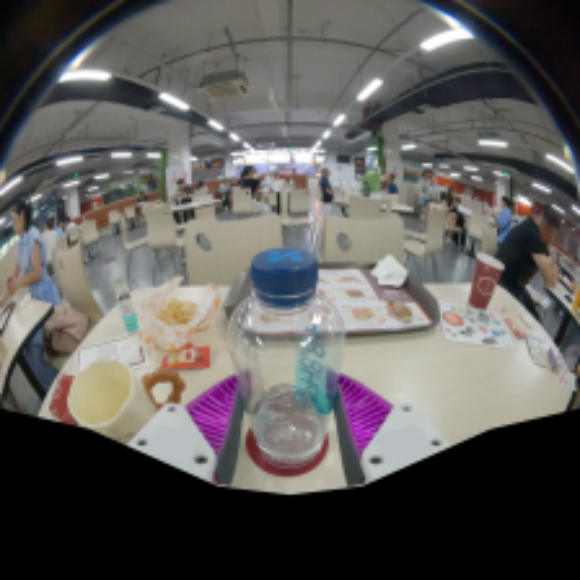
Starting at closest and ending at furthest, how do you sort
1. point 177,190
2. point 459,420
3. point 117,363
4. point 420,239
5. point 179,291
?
1. point 117,363
2. point 459,420
3. point 179,291
4. point 420,239
5. point 177,190

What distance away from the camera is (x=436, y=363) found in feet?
0.964

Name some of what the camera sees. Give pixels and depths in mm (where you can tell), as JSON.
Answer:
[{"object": "white table", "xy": [454, 376], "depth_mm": 261}, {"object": "cream-coloured cup", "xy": [104, 394]}, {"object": "red cup", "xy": [485, 280]}, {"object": "clear plastic water bottle", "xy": [286, 350]}, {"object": "red ring", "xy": [288, 462]}, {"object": "red tray", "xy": [63, 394]}]

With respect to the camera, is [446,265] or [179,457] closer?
[179,457]

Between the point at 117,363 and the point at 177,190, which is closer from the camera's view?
the point at 117,363

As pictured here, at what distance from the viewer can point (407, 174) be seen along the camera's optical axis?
5.928 meters

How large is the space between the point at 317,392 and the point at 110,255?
16.778 ft

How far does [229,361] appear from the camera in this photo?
0.321 metres

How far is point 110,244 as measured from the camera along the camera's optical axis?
4.216 m

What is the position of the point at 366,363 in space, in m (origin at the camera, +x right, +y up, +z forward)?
(0.112, -0.112, 0.313)

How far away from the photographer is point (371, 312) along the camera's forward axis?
42.0 cm

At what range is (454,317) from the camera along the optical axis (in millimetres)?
399

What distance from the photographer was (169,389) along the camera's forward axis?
0.854ft

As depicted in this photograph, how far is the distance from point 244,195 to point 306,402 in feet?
11.912

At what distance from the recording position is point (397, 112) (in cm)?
363.3

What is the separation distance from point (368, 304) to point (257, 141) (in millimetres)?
7975

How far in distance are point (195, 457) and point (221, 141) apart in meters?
8.318

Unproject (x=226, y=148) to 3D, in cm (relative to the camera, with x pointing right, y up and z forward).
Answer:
(-220.3, 475.0, 638.4)
